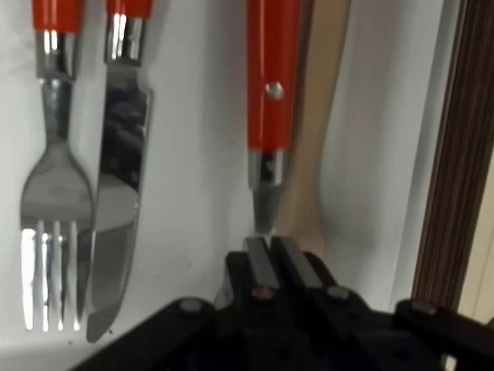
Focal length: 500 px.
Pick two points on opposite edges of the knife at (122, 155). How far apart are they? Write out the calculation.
Real size ≈ 1.4 cm
Edge pixels: (100, 154), (143, 157)
Size in pixels = √((143 − 100)² + (157 − 154)²) = 43 px
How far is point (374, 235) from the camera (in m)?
0.17
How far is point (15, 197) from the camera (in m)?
0.17
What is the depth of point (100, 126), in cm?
16.6
